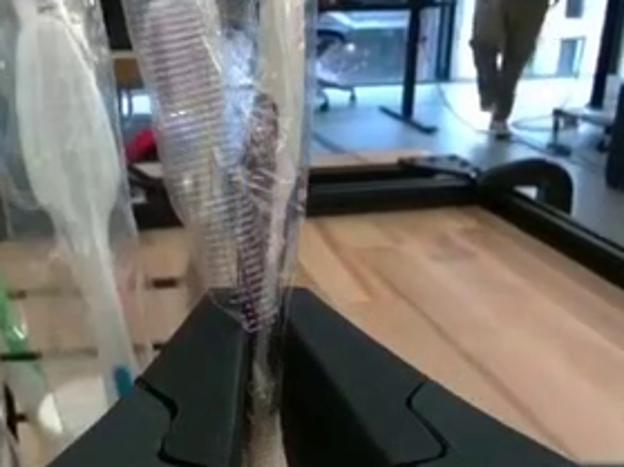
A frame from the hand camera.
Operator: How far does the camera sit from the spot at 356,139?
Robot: ~382.3 cm
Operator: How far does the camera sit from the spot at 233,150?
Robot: ~10.2 cm
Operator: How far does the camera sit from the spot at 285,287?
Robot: ~10.2 cm
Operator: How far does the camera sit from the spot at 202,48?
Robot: ~10.0 cm
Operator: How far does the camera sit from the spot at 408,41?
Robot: ~429.7 cm
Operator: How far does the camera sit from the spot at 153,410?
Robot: ~6.9 cm
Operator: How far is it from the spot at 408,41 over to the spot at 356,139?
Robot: ~84.7 cm
